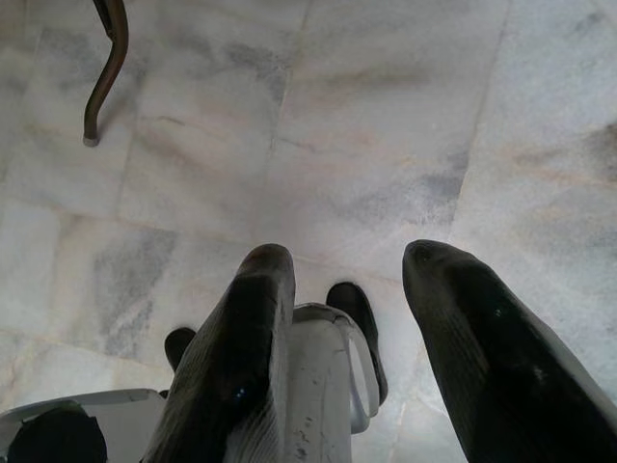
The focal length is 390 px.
Depth to the spot at pixel 589,210, please. No need to be exact.

23 inches.

Quick one: depth of the spot at pixel 394,110? No need to be exact.

25 inches.

The spot at pixel 100,367 and the spot at pixel 461,238: which one is nearer to the camera?

The spot at pixel 461,238.

Compute the norm of the vector from the spot at pixel 114,45 to the spot at pixel 394,110. No need to be exact.

18 inches.

Could you estimate how far the spot at pixel 114,45 is from the camera? No need to be exact.

23 inches.

In terms of distance to the camera, which is greater: the spot at pixel 384,439 or the spot at pixel 20,127?

The spot at pixel 20,127.

